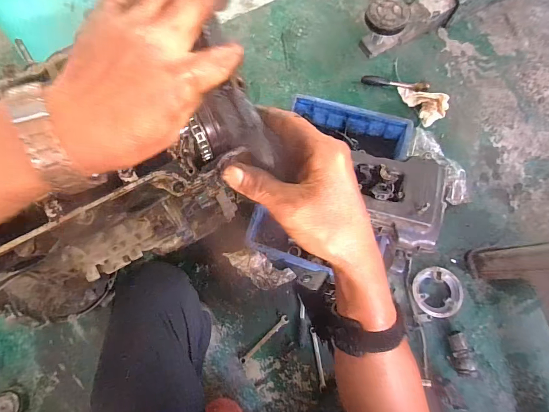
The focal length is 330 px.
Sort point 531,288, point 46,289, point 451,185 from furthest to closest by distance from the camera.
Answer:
point 451,185, point 531,288, point 46,289

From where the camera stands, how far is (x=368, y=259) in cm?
25.6

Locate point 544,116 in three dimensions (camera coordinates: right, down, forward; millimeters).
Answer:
(783, -256, 1028)

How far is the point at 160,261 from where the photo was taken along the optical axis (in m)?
0.823

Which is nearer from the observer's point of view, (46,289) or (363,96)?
(46,289)

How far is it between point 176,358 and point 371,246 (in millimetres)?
706

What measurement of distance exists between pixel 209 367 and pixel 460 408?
577 millimetres

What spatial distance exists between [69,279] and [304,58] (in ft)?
2.959

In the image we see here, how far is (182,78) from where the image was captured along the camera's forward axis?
0.194m

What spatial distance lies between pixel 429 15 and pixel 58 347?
4.357 feet

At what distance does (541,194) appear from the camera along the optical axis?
933 mm

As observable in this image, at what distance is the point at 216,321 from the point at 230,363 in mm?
104

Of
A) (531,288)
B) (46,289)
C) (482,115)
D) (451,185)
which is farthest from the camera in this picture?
(482,115)

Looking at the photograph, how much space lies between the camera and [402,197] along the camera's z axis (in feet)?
2.376

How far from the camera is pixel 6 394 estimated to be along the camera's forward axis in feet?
2.249

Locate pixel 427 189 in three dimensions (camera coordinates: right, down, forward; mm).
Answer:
(325, -32, 730)

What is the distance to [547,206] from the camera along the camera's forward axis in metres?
0.923

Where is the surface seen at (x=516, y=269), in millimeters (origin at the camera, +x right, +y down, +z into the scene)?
(551, 148, 779)

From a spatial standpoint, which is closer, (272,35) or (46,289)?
(46,289)

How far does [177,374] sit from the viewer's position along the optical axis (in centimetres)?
76.9

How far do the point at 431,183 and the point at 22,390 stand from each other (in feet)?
3.445

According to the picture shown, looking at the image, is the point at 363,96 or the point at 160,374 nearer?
the point at 160,374

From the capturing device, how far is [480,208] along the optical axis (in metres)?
0.922
